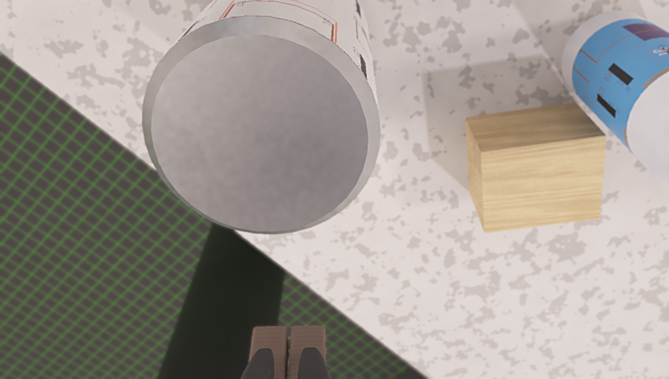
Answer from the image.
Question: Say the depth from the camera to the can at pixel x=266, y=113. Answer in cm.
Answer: 17 centimetres

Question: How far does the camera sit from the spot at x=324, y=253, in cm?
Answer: 33 centimetres

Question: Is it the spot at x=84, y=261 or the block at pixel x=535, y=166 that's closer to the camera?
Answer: The block at pixel x=535, y=166

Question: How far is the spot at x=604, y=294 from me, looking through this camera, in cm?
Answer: 35 centimetres

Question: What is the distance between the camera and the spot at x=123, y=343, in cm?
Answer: 148 centimetres

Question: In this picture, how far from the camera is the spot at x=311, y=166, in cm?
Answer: 18 centimetres

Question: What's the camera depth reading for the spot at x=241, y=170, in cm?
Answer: 18 centimetres

